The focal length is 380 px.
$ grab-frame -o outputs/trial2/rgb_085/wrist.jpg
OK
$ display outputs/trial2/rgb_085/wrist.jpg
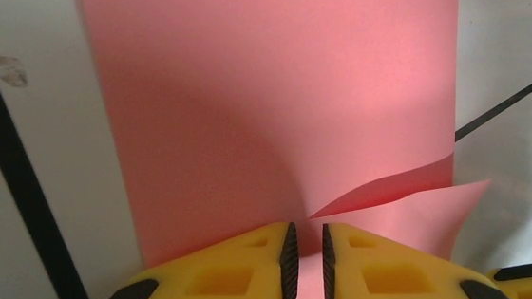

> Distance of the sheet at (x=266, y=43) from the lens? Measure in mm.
86 mm.
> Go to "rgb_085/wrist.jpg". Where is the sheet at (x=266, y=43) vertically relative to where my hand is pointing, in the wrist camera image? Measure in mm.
46 mm up.
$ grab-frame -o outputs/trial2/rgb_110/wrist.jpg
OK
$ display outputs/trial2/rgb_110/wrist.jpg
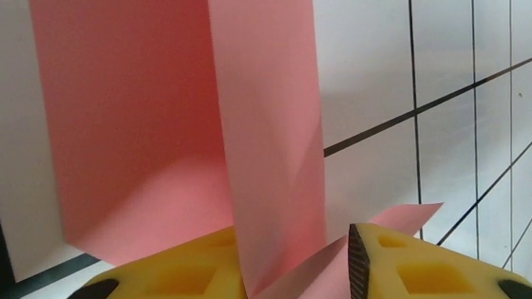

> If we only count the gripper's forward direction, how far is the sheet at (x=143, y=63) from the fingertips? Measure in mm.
30 mm.
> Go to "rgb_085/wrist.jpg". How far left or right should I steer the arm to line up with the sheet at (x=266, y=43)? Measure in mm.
10 mm left.
